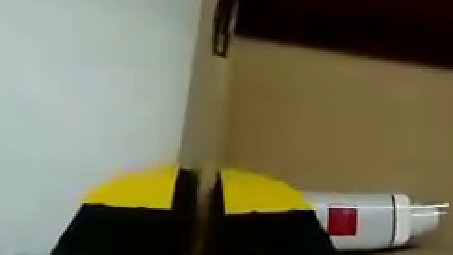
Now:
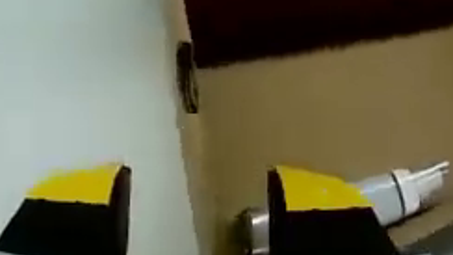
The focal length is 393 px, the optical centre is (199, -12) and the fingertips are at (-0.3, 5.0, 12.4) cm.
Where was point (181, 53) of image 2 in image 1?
out of view
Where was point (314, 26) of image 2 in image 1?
[357, 27]
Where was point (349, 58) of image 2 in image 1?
[382, 69]
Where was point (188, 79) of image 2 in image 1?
[226, 17]
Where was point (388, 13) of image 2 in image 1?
[432, 38]
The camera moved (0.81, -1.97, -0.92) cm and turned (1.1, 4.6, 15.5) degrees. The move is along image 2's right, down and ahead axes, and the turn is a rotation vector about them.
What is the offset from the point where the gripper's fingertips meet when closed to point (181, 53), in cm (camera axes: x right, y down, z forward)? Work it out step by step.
Same point in image 1: out of view, so can't triangulate
Depth ≈ 15.0 cm
Right of the camera = (x − centre x) × depth ÷ focal length = (181 − 199) × 15.0 ÷ 393 = -0.7 cm
Down from the camera = (y − centre y) × depth ÷ focal length = (53 − (-12)) × 15.0 ÷ 393 = 2.5 cm
From the fingertips = (right, down, depth) − fingertips = (-0.7, 2.5, 15.0) − (-0.3, 5.0, 12.4) = (-0.4, -2.5, 2.6) cm
Would closing now pinch that exact spot? no
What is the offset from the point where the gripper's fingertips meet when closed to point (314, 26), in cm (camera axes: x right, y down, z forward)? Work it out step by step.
Same point in image 1: (357, 27)
Lens distortion: significant, but it mostly cancels in the depth
Without the rotation = (357, 27) rotated by (-1.1, -4.6, -15.5) degrees = (327, -5)
Parallax in y = -5 − 26 = -31 px
Pixels from centre = -5 − (-12) = 7 px
Depth = (focal length × move down − pixels from centre × move ahead) ÷ parallax = (393 × (-1.97) − 7 × (-0.92)) ÷ (-31) = (-774.21 − (-6.44)) ÷ (-31) = -767.77 ÷ (-31) = 24.8 cm
Right of the camera ≈ 7.5 cm
Down from the camera ≈ 2.5 cm
From the fingertips = (right, down, depth) − fingertips = (7.5, 2.5, 24.8) − (-0.3, 5.0, 12.4) = (7.8, -2.5, 12.4) cm
Would closing now pinch that exact spot? no
